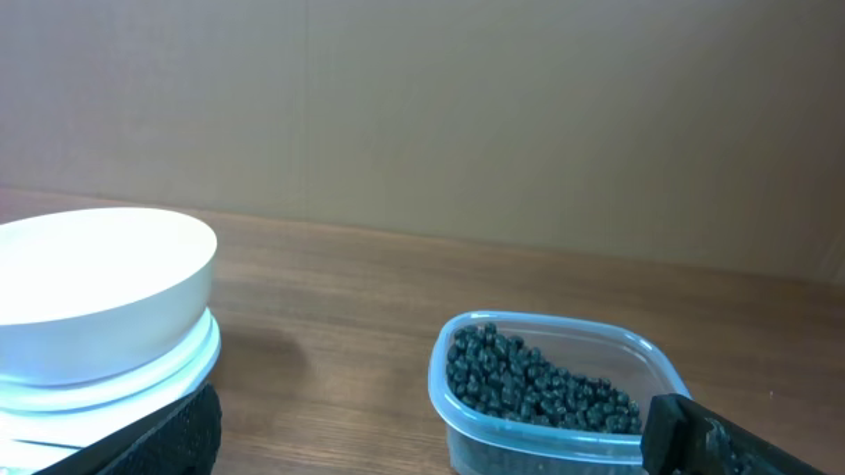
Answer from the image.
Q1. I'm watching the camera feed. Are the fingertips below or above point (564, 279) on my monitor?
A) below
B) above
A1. A)

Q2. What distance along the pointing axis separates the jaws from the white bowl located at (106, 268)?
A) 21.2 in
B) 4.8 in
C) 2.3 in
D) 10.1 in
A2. D)

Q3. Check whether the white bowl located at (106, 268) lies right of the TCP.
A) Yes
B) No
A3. B)

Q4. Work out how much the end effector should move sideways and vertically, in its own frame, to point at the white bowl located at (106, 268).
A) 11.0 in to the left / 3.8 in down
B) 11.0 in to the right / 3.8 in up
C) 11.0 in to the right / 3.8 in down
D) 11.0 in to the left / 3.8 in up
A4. A)

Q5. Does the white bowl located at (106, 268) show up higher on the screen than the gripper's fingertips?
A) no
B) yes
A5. B)

